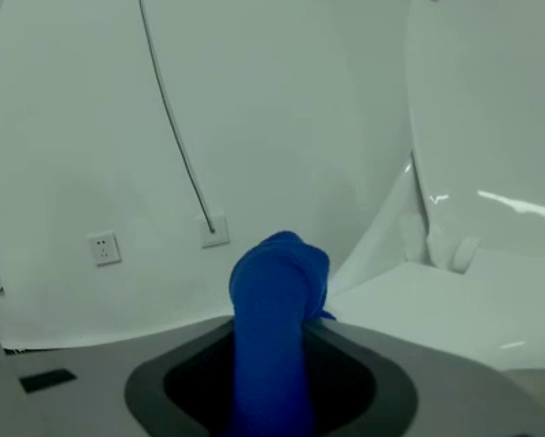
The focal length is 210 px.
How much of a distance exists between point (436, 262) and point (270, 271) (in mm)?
163

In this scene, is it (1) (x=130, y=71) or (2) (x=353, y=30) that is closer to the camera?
(1) (x=130, y=71)

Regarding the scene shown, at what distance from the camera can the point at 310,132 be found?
2.249ft

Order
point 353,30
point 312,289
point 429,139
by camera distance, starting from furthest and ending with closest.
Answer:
1. point 353,30
2. point 429,139
3. point 312,289

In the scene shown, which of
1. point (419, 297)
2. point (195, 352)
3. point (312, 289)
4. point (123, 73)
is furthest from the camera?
point (123, 73)

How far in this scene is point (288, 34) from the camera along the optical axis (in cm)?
60.1

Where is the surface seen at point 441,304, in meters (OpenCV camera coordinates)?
(0.117, 0.060, 0.113)

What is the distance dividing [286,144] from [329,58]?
412mm

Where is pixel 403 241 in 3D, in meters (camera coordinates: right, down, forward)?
(0.136, 0.025, 0.195)

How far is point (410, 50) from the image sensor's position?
0.169m

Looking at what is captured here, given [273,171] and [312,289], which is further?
[273,171]

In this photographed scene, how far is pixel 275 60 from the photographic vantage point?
60.5 centimetres

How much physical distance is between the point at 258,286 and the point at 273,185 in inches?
23.59

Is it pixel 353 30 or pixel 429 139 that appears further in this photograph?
pixel 353 30

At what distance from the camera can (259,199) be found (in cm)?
66.5

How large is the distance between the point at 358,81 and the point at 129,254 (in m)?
1.002

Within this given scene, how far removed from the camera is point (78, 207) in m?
0.492

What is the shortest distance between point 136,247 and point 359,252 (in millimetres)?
629

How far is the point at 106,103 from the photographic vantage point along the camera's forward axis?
464 mm

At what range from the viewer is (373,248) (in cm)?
18.9

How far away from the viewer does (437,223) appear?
0.173m

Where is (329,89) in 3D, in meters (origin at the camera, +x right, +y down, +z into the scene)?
(0.213, -0.482, 0.685)

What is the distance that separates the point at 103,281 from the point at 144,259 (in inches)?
6.53
